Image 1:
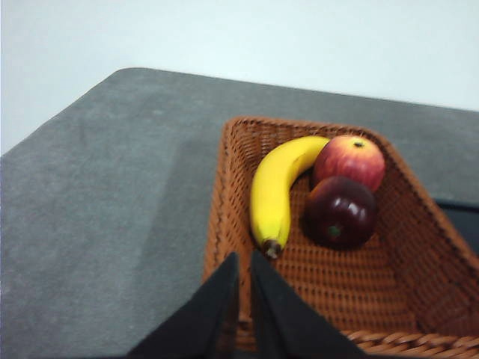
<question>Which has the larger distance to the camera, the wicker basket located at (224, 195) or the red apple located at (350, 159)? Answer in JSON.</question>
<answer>{"estimate": "red apple"}</answer>
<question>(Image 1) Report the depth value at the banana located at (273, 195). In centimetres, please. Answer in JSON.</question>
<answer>{"estimate_cm": 30.4}</answer>
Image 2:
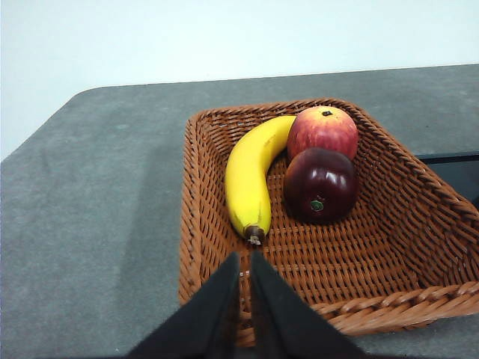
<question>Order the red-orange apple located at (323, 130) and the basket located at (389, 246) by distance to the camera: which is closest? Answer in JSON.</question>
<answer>{"estimate": "basket"}</answer>
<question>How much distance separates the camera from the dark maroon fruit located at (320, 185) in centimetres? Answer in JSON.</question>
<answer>{"estimate_cm": 27.0}</answer>
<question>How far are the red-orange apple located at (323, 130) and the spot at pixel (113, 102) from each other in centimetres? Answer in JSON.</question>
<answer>{"estimate_cm": 44.3}</answer>
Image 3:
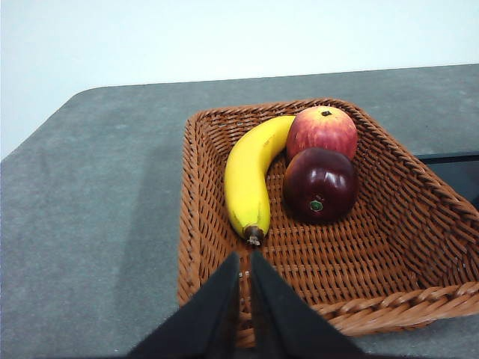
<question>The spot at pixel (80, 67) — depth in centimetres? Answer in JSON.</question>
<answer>{"estimate_cm": 66.3}</answer>
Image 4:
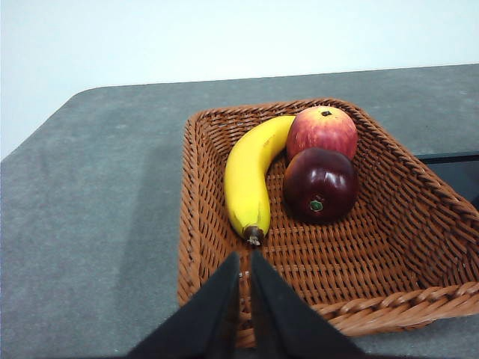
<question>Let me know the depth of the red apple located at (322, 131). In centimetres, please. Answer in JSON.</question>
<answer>{"estimate_cm": 31.6}</answer>
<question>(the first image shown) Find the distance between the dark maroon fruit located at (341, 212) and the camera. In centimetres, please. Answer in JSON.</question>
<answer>{"estimate_cm": 28.5}</answer>
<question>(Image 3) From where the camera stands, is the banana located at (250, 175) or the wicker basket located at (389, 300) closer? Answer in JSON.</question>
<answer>{"estimate": "wicker basket"}</answer>
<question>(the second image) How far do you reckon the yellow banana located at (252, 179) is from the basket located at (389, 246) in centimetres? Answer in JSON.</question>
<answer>{"estimate_cm": 12.3}</answer>
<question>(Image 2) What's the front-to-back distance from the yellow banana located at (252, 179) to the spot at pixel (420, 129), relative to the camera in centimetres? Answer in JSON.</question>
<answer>{"estimate_cm": 17.6}</answer>
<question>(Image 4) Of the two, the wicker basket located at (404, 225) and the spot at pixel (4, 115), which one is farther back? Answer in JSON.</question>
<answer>{"estimate": "spot at pixel (4, 115)"}</answer>
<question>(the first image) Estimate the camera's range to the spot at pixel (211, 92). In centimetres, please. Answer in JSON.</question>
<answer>{"estimate_cm": 63.4}</answer>
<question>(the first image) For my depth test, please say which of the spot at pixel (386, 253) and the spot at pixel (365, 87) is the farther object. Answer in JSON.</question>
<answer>{"estimate": "spot at pixel (365, 87)"}</answer>
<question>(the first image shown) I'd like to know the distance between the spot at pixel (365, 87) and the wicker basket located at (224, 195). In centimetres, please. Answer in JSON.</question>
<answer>{"estimate_cm": 54.8}</answer>
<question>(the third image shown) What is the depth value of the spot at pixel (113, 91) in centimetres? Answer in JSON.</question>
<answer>{"estimate_cm": 67.1}</answer>
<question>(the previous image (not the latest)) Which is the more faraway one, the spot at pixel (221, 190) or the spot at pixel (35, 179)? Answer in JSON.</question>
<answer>{"estimate": "spot at pixel (35, 179)"}</answer>
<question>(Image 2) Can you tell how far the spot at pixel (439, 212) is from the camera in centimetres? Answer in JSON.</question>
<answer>{"estimate_cm": 24.1}</answer>
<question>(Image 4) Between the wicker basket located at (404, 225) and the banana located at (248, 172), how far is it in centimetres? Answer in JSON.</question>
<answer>{"estimate_cm": 13.2}</answer>
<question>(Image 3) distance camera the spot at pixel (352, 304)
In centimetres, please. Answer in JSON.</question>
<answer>{"estimate_cm": 17.1}</answer>
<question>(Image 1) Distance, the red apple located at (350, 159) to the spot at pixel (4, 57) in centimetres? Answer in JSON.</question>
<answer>{"estimate_cm": 72.5}</answer>
